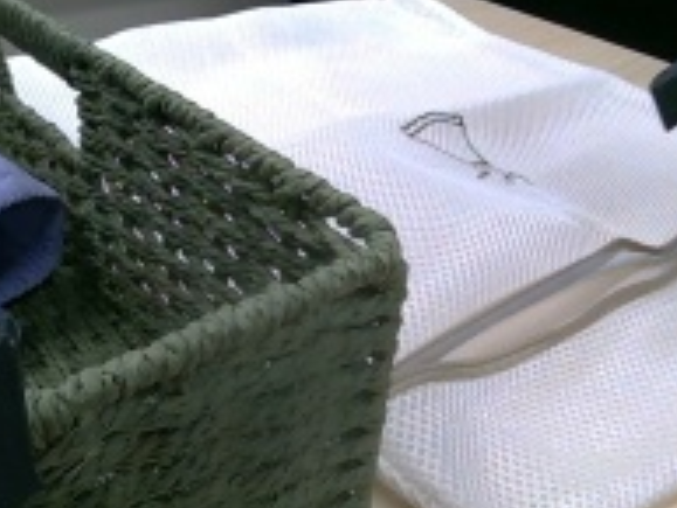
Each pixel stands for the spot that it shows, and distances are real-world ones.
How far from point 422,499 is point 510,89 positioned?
376mm

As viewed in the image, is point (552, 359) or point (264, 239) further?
point (552, 359)

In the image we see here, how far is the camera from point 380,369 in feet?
0.548

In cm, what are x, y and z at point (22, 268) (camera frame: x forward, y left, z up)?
(29.3, 12.5, -0.6)

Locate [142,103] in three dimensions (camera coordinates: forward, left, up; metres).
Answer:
(0.211, 0.055, 0.042)

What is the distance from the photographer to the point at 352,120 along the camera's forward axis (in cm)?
42.3

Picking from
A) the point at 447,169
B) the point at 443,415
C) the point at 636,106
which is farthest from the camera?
the point at 636,106

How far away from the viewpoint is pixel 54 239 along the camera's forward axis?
296 millimetres

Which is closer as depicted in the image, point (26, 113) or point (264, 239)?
point (264, 239)

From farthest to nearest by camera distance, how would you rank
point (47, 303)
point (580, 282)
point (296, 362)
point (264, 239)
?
1. point (580, 282)
2. point (47, 303)
3. point (264, 239)
4. point (296, 362)

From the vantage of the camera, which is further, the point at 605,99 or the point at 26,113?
the point at 605,99

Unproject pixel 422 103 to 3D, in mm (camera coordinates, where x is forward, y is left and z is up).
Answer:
(513, -55, 99)

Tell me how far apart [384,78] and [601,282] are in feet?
0.826

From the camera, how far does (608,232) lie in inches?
14.67

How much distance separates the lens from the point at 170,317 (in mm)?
252

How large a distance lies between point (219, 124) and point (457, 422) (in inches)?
5.24

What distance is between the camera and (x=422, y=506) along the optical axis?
9.20 inches

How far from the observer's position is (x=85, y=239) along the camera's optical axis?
0.947 ft

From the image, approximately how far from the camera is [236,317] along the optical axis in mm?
127

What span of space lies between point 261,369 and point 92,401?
3.4 centimetres

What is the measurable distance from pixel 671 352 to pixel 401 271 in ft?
0.677

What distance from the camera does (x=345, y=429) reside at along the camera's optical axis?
0.559 ft

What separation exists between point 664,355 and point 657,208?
0.123 metres
